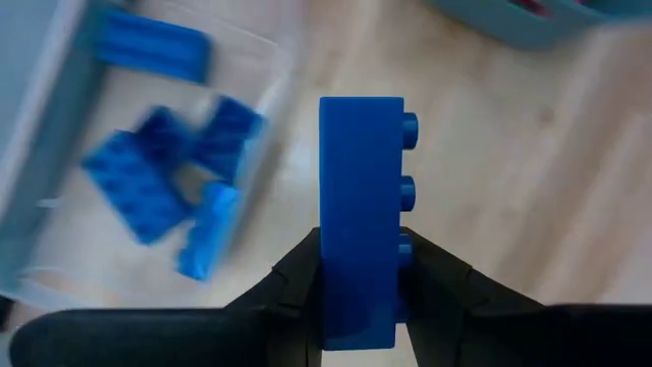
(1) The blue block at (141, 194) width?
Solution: 33 mm
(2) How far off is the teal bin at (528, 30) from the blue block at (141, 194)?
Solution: 250 mm
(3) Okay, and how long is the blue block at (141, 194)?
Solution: 62 mm
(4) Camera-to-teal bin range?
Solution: 195 mm
